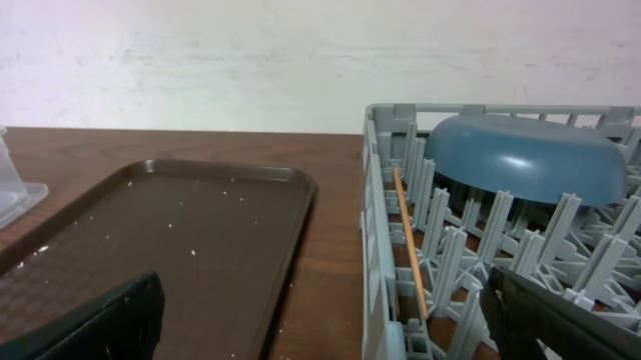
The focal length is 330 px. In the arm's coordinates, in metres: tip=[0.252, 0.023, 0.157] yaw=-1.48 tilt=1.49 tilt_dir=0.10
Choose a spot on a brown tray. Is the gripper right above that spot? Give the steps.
Brown tray: pixel (174, 209)
Spot straight below the gripper: below the image
Gap right in the image ≈ -0.194 m
Gap up in the image ≈ 0.277 m
Image right, in the arm's axes = (cos(yaw), sin(yaw)) = (cos(-1.48), sin(-1.48)) = (0.091, -0.996)
Image up, in the arm's axes = (-sin(yaw), cos(yaw)) = (0.996, 0.091)
Move = gap right × image right + gap up × image up = -0.194 × (0.091, -0.996) + 0.277 × (0.996, 0.091) = (0.258, 0.218) m
Goal = tip + move = (0.252, 0.023) + (0.258, 0.218) = (0.510, 0.241) m
Distance to move = √(0.258² + 0.218²) = 0.338 m
Lined up (within 0.02 m)? 0.338 ≥ 0.02, so no
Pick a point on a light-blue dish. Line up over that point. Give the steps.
Light-blue dish: pixel (537, 159)
Spot straight below the gripper: below the image
Gap right in the image ≈ 0.190 m
Gap up in the image ≈ 0.195 m
Image right, in the arm's axes = (cos(yaw), sin(yaw)) = (cos(-1.48), sin(-1.48)) = (0.091, -0.996)
Image up, in the arm's axes = (-sin(yaw), cos(yaw)) = (0.996, 0.091)
Move = gap right × image right + gap up × image up = 0.190 × (0.091, -0.996) + 0.195 × (0.996, 0.091) = (0.212, -0.171) m
Goal = tip + move = (0.252, 0.023) + (0.212, -0.171) = (0.464, -0.148) m
Distance to move = √(0.212² + (-0.171)²) = 0.272 m
Already lined up (within 0.02 m)? 0.272 ≥ 0.02, so no
